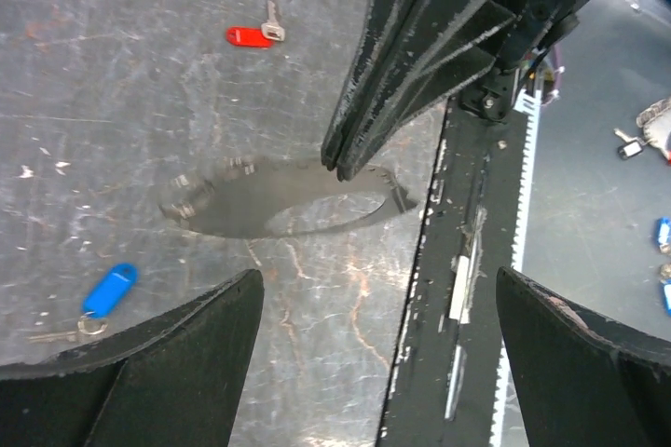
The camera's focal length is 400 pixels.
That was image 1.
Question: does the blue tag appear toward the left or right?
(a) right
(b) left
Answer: b

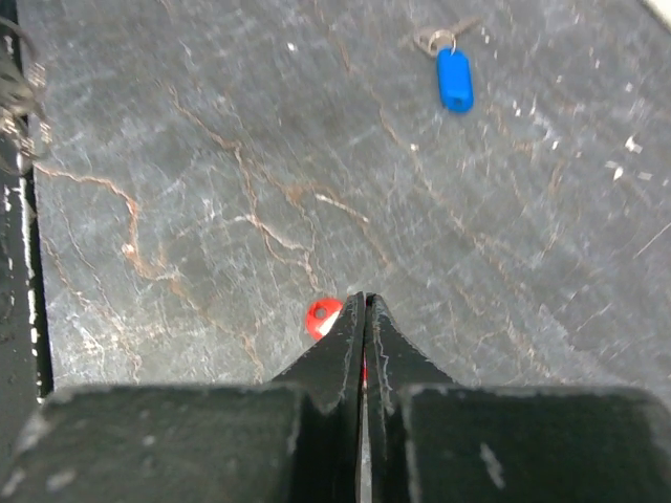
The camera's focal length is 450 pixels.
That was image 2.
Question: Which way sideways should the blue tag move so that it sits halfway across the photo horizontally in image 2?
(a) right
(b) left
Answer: b

